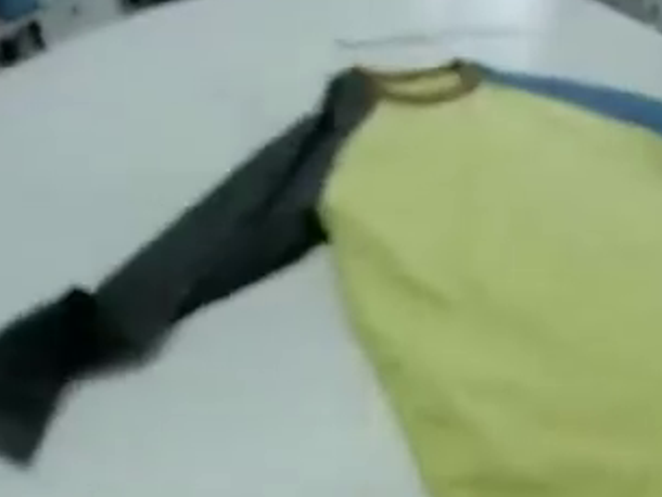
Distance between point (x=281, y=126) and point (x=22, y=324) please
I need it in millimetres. 260 millimetres
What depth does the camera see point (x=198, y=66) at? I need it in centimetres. 53.3 centimetres
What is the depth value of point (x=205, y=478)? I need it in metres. 0.172 metres
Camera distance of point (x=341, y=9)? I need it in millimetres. 683 millimetres
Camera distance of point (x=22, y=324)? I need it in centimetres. 19.9 centimetres
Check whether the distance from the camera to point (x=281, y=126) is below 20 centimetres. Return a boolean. false
